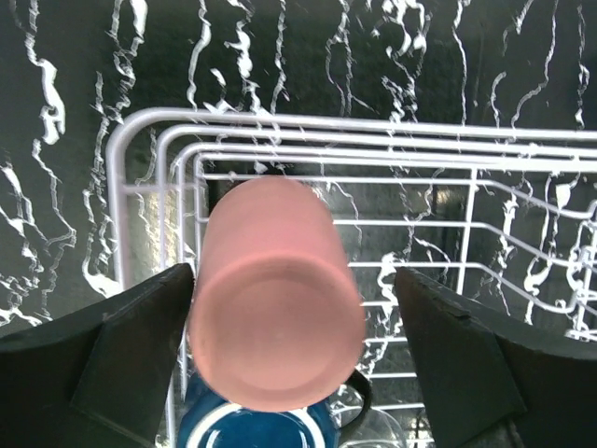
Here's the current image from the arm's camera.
gap between jaw tips and the pink cup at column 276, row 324?
Answer: about 1.3 inches
